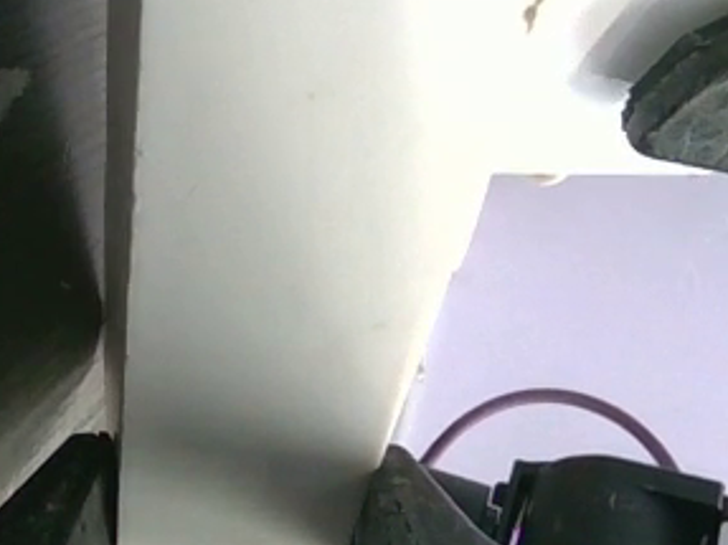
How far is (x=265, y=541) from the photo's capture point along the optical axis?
0.13 meters

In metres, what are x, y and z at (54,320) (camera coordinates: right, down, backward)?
(-0.045, 0.007, -0.155)

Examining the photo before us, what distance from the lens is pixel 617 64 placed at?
0.12 meters

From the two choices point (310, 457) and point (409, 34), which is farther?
point (310, 457)

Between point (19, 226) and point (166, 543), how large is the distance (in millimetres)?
45

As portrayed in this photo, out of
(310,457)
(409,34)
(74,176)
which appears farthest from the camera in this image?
(74,176)

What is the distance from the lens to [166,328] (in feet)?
0.33

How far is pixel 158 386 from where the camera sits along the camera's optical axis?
0.10 m

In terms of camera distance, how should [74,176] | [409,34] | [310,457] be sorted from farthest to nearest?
[74,176] → [310,457] → [409,34]

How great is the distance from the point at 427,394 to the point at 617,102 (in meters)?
0.67

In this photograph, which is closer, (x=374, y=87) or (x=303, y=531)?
(x=374, y=87)

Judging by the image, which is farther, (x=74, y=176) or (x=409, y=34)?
(x=74, y=176)

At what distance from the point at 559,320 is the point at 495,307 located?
0.04 metres

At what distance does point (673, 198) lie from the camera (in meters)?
0.68

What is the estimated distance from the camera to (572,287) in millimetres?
721

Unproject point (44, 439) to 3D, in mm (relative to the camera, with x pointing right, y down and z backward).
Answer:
(-49, 26, -163)

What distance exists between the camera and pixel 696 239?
2.264ft

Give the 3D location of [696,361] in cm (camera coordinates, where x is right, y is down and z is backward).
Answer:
(20.8, 5.8, -72.0)

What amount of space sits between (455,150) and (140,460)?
0.05 metres

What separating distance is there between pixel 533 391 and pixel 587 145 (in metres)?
0.64

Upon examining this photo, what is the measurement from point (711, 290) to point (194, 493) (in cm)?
62.5

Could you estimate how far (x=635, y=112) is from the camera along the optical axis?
0.396 ft

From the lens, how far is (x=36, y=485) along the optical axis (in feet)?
0.39
